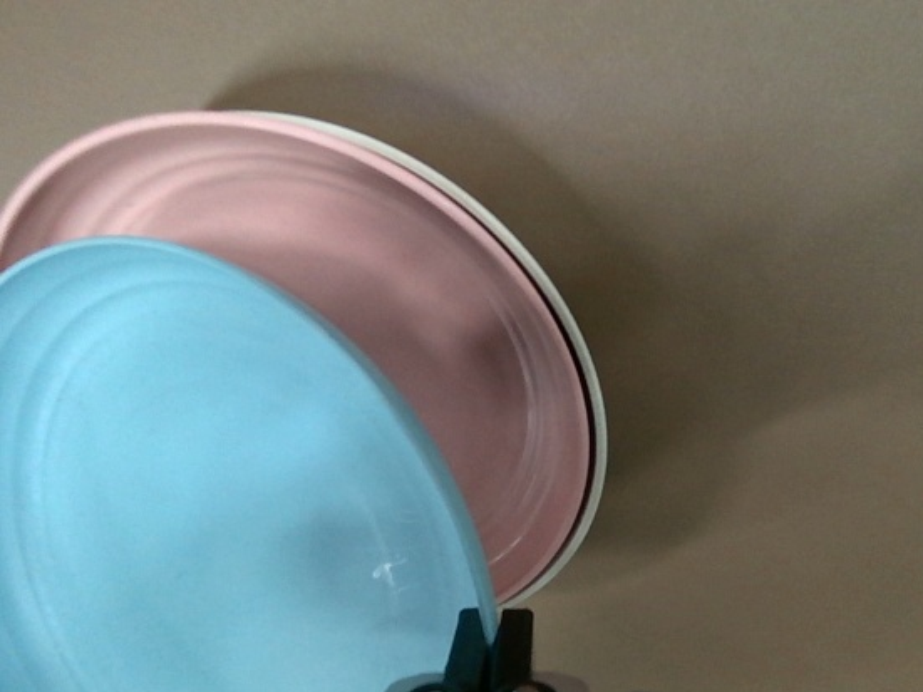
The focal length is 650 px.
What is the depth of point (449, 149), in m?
0.19
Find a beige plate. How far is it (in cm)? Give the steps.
Location: (585, 439)
Edge pixels: (90, 136), (595, 472)
Apparent span = sqrt((595 - 90)^2 + (472 - 136)^2) = 607 px
Actual span ≈ 16.6 cm
Distance = focal length * actual span / apparent span = 650 * 16.6 / 607 = 17.8 cm
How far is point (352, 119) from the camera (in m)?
0.19
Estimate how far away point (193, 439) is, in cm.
16.8
